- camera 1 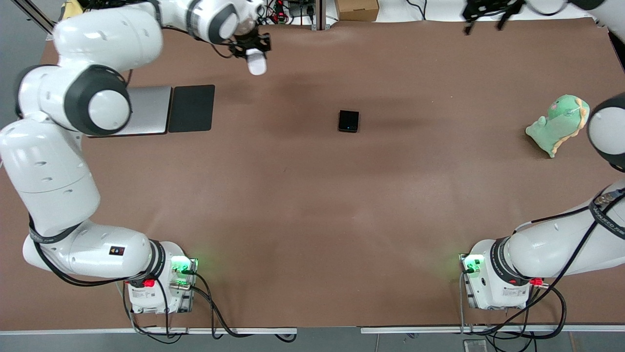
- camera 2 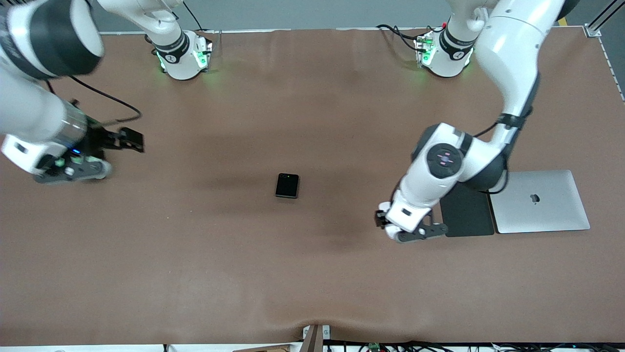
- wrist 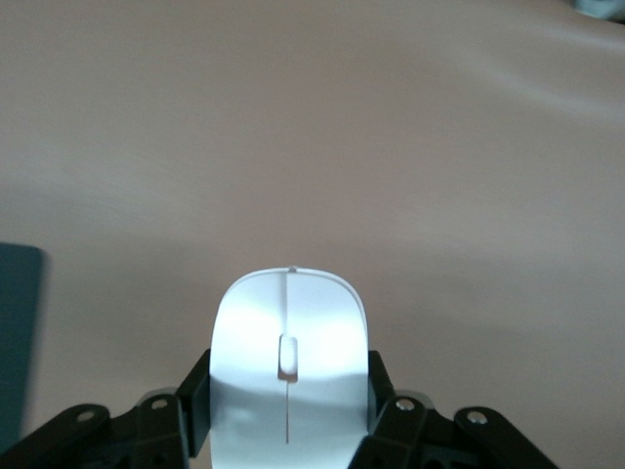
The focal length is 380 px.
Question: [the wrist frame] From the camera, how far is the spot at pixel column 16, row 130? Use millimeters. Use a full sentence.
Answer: Seen from the camera, the spot at pixel column 16, row 130 lies at a depth of 285 mm.

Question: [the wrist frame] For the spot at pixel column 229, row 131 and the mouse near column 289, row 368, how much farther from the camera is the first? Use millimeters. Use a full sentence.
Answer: How much farther the spot at pixel column 229, row 131 is than the mouse near column 289, row 368 from the camera: 169 mm.

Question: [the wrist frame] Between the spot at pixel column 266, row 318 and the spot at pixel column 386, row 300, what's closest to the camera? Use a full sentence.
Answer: When the spot at pixel column 266, row 318 and the spot at pixel column 386, row 300 are compared by distance to the camera, the closer is the spot at pixel column 266, row 318.

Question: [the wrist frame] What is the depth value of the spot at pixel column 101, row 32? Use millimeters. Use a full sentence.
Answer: The spot at pixel column 101, row 32 lies at roughly 289 mm from the camera.

